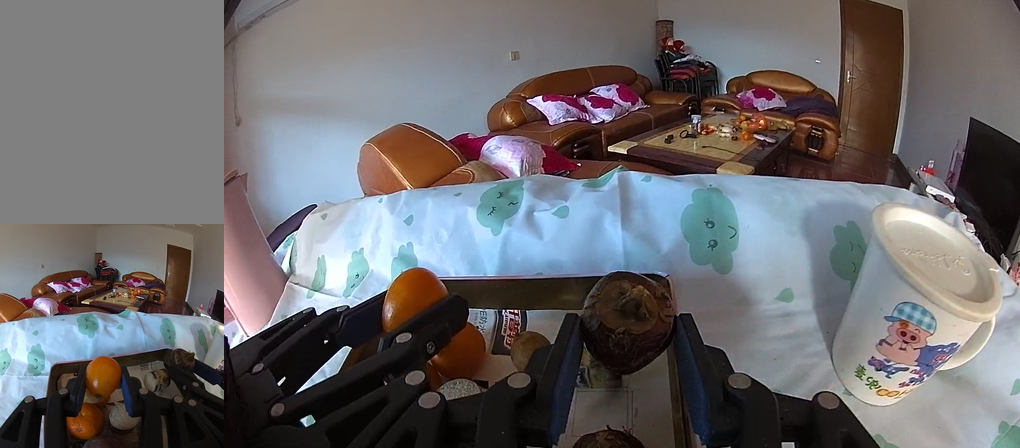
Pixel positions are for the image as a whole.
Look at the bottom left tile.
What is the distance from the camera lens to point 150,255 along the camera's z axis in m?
3.234

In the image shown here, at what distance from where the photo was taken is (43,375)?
178mm

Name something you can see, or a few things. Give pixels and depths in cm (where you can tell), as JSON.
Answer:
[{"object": "white-and-brown chunk", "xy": [156, 380], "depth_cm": 15.0}, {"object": "dark round fruit", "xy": [105, 447]}, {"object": "paper-lined metal tray", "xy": [144, 360], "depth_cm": 19.7}]

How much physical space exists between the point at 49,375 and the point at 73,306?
2122 millimetres

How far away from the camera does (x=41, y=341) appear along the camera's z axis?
0.201 metres

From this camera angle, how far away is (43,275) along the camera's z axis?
213.8 centimetres

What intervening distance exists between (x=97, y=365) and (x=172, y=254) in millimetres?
4557

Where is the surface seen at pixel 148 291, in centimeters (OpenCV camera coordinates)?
(100.3, -120.6, 289.4)

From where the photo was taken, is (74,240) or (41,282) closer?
(41,282)

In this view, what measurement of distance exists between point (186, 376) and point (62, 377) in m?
0.173

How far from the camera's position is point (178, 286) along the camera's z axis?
3455 millimetres

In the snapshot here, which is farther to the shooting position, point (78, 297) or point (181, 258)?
point (181, 258)

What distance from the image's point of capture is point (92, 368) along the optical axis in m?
0.100

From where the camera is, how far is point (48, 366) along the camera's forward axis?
7.51 inches

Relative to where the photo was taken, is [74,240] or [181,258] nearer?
[74,240]

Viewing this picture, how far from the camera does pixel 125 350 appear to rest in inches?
8.74

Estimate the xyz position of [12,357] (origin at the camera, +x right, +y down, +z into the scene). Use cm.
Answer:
(-21.6, 4.5, 18.4)

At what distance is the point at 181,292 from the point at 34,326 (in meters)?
4.559
